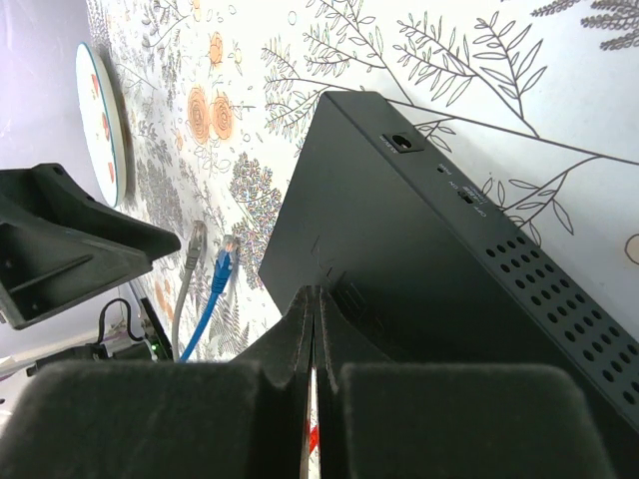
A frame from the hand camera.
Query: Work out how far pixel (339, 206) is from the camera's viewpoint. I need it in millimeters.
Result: Pixel (339, 206) sits about 132 millimeters away.
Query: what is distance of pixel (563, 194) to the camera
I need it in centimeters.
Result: Estimated at 10 centimeters.
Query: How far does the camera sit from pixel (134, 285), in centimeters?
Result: I'd say 66 centimeters.
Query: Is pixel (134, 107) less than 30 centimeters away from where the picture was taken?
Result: No.
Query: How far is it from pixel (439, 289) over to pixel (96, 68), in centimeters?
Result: Around 48 centimeters, point to point.
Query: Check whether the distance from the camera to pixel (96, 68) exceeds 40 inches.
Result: No.
